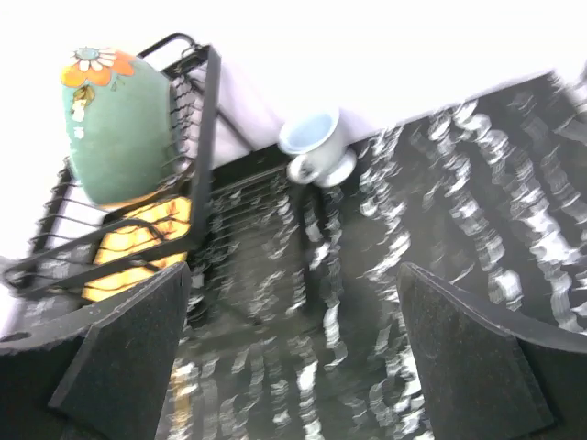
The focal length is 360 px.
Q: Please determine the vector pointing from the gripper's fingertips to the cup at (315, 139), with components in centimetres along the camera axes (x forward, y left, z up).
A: (36.0, -2.7, 13.9)
